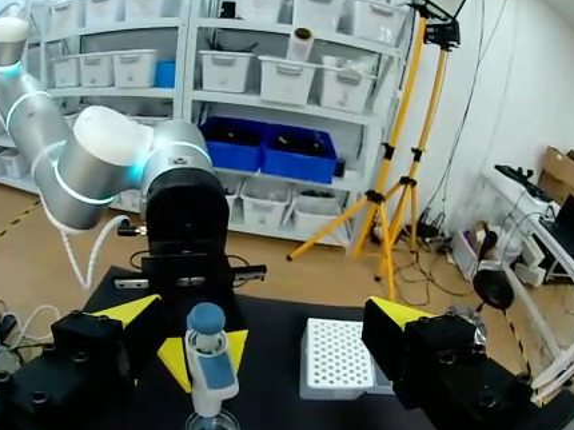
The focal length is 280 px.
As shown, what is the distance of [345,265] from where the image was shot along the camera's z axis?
186.8cm

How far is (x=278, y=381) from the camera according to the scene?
0.41m

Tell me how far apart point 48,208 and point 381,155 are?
156.1 centimetres

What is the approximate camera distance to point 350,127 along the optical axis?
6.541 feet

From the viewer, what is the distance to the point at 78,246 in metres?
1.50

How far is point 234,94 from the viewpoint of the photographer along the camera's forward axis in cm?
141.9

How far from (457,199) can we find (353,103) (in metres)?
1.54

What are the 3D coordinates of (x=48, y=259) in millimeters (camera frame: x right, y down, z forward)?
(-1536, 317, 1329)

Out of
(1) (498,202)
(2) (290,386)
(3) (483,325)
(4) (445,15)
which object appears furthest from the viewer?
(1) (498,202)

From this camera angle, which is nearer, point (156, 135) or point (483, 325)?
point (156, 135)

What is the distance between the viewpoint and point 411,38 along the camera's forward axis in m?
1.18

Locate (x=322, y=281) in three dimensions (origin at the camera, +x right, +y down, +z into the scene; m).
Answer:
(0.222, 0.410, 1.711)

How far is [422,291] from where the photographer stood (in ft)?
5.76

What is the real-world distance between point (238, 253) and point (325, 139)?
96.8 cm

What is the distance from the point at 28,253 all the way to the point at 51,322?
687 mm

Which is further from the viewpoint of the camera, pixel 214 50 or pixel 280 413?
pixel 214 50

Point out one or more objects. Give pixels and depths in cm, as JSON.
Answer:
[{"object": "pipette", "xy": [208, 371], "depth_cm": 12.6}]

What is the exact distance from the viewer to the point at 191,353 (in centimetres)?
12.9
